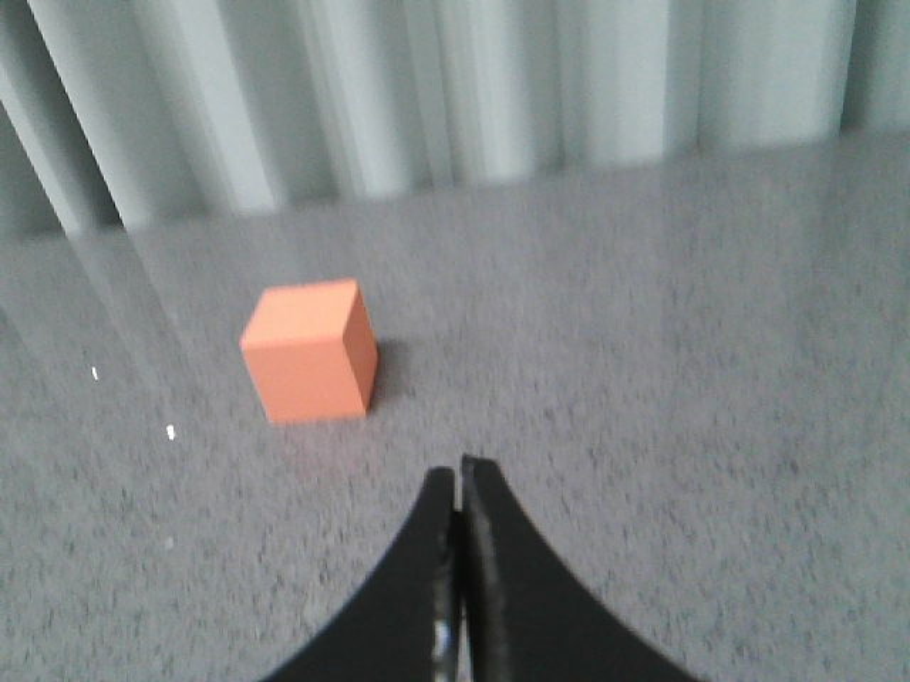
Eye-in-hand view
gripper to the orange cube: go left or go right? left
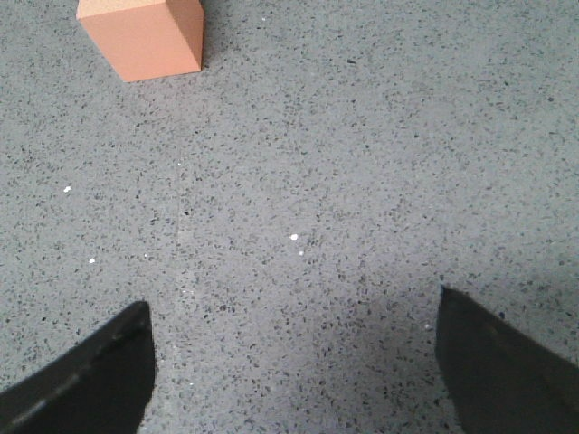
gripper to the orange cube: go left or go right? left
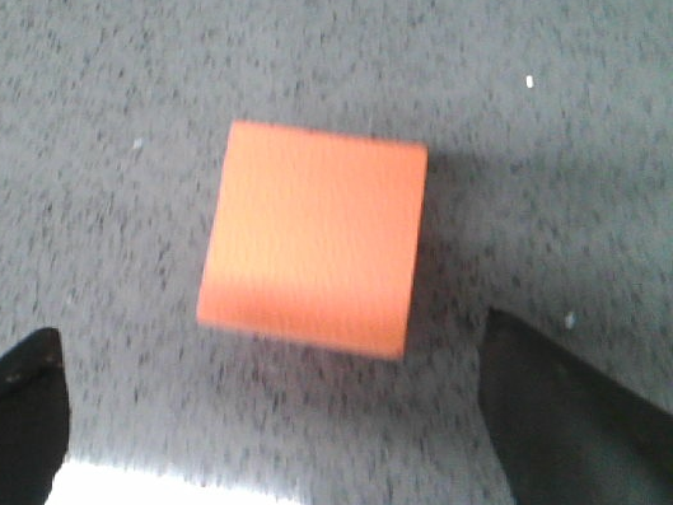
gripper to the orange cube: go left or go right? right
